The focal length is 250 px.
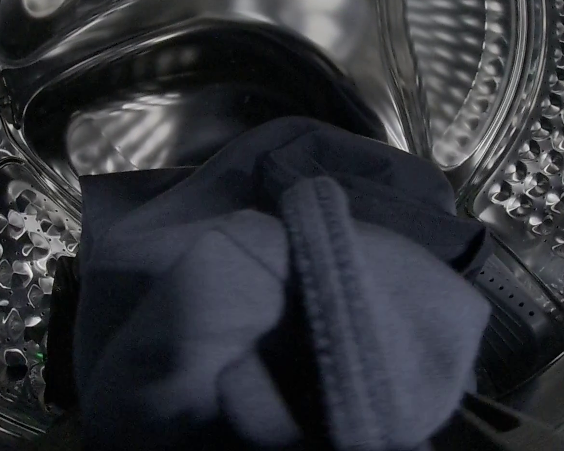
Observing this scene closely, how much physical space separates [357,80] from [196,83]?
0.360 ft

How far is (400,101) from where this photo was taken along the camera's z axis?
0.170 metres

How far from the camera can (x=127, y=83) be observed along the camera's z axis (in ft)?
0.477

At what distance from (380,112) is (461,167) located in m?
0.124

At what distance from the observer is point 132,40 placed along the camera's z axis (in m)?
0.126

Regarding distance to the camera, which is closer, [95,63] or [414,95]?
[95,63]

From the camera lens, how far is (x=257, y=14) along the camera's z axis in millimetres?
126

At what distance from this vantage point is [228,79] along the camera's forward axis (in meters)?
0.153

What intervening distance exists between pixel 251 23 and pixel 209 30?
0.085 feet

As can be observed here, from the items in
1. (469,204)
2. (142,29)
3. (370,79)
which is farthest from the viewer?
(469,204)

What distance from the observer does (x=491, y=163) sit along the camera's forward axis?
20.8cm

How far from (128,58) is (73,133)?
77mm

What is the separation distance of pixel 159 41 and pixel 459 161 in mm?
278

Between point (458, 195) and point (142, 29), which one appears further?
point (458, 195)

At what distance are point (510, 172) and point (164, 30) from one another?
315mm

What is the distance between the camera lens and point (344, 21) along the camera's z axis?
0.431ft

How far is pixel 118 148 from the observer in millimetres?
174

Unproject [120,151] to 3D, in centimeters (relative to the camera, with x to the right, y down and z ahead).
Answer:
(-12.8, -6.0, 17.6)

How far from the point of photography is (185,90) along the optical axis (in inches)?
6.12

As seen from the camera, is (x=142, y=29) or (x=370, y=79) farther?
(x=370, y=79)

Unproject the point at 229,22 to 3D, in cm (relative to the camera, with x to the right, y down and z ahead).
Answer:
(-3.3, -12.4, 12.8)

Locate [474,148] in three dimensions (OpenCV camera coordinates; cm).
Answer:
(19.6, -8.2, 21.0)

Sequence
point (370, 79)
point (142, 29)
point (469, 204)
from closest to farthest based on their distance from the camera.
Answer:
point (142, 29)
point (370, 79)
point (469, 204)
